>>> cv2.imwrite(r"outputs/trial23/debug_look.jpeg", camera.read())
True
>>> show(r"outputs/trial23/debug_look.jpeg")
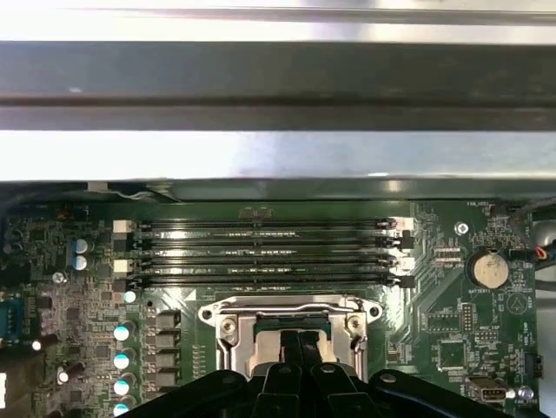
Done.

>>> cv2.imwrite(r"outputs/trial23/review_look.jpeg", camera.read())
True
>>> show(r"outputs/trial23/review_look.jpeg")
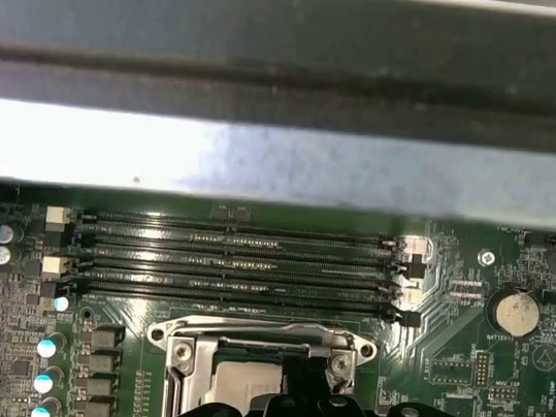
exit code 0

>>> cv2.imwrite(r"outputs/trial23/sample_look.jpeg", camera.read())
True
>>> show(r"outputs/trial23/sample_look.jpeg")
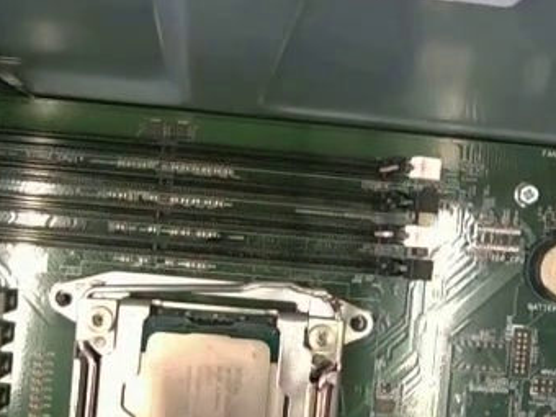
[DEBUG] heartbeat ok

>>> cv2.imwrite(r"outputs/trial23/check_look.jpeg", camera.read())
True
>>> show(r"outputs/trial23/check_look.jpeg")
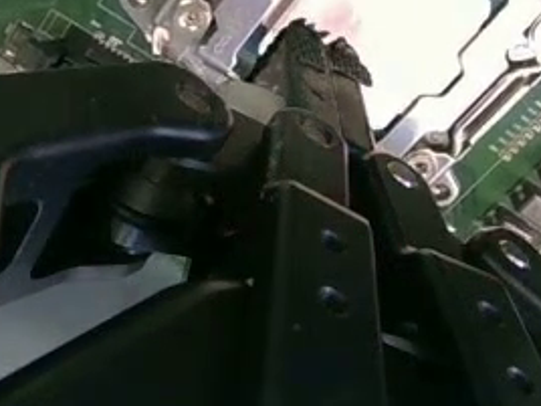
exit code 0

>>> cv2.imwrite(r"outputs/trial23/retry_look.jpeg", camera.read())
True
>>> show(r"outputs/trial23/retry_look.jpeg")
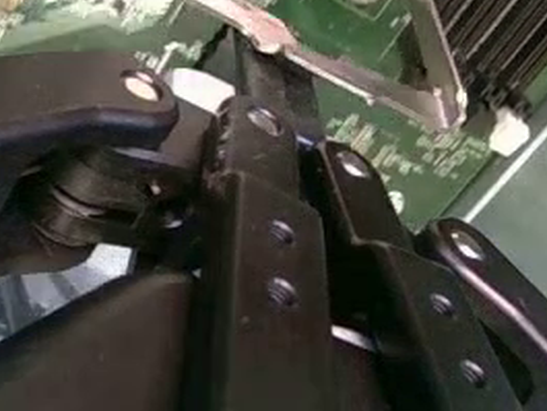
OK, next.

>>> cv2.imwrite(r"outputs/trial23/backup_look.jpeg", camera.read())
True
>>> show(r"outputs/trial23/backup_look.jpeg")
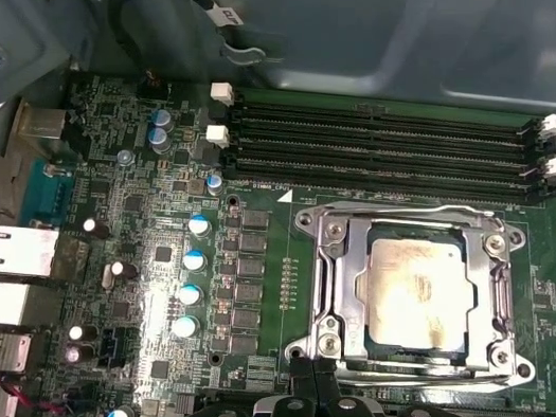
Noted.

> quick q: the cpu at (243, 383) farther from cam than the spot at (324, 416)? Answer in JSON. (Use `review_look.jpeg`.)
{"answer": true}
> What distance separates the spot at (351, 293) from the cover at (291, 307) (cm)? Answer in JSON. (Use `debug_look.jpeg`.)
{"answer_cm": 3.5}
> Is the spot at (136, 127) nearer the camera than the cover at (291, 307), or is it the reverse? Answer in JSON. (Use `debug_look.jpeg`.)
{"answer": "spot at (136, 127)"}
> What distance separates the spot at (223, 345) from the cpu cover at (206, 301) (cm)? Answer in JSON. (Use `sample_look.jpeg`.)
{"answer_cm": 1.5}
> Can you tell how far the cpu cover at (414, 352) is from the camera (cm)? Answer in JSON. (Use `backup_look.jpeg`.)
{"answer_cm": 16.8}
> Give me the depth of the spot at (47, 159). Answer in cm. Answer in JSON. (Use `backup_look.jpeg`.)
{"answer_cm": 18.2}
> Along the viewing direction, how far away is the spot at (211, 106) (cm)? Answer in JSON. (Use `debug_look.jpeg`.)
{"answer_cm": 4.6}
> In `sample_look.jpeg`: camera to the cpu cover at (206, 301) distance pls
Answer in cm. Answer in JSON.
{"answer_cm": 20.3}
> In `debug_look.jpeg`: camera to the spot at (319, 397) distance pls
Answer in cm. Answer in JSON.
{"answer_cm": 10.2}
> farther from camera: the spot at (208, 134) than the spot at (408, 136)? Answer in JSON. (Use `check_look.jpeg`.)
{"answer": false}
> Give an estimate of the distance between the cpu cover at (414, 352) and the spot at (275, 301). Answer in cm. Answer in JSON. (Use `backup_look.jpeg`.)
{"answer_cm": 6.0}
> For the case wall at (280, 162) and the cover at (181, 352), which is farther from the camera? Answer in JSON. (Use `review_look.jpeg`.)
{"answer": "cover"}
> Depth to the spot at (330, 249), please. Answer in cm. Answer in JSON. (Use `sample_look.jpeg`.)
{"answer_cm": 20.9}
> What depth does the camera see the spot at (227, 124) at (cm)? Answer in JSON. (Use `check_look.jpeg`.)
{"answer_cm": 11.1}
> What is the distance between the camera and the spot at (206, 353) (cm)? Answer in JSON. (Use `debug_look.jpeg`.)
{"answer_cm": 19.1}
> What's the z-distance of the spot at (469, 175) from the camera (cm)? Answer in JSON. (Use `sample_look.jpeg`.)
{"answer_cm": 21.8}
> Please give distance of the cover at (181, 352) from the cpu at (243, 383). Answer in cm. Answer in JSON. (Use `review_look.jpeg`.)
{"answer_cm": 3.0}
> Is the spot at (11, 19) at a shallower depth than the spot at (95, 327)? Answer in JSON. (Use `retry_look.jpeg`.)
{"answer": false}
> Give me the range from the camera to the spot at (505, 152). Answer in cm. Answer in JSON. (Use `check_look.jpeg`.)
{"answer_cm": 20.8}
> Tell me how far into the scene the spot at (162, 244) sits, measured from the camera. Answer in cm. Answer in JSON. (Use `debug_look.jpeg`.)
{"answer_cm": 19.0}
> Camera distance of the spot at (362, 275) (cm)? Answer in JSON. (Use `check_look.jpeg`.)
{"answer_cm": 9.0}
